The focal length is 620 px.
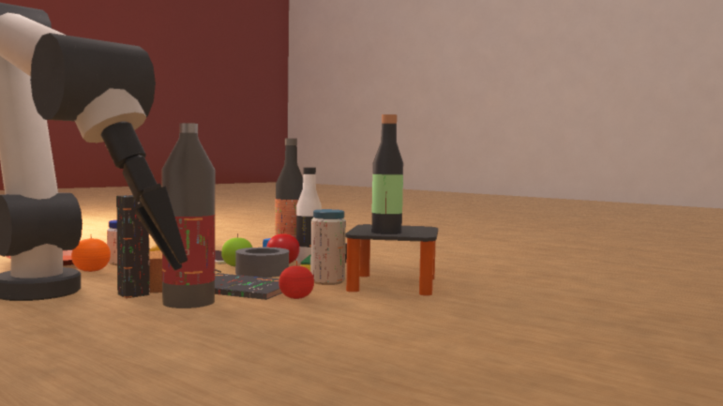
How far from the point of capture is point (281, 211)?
154.4 cm

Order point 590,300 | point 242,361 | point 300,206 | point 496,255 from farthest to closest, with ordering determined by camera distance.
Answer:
point 496,255 → point 300,206 → point 590,300 → point 242,361

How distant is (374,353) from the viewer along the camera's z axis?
0.84 meters

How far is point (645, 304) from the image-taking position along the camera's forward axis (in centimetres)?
114.3

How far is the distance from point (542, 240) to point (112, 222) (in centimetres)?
129.1

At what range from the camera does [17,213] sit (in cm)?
107.8

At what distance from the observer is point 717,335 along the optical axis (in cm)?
94.6

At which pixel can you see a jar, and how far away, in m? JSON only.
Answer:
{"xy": [328, 247], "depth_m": 1.252}

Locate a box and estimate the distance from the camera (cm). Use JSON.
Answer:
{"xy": [131, 250], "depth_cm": 112.1}

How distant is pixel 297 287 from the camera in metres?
1.11

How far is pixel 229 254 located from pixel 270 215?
1.25 meters

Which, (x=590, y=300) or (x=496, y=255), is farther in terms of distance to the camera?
(x=496, y=255)

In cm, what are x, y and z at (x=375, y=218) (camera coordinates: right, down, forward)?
(2.7, 3.1, 121.3)

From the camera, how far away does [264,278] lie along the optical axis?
1.26m

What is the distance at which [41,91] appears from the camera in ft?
2.67

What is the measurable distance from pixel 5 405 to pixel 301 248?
89.2 centimetres

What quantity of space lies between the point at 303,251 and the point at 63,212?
21.74 inches

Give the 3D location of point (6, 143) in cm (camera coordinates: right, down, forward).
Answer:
(-63.4, -10.5, 112.9)

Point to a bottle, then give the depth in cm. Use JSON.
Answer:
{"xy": [387, 181], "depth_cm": 119.6}
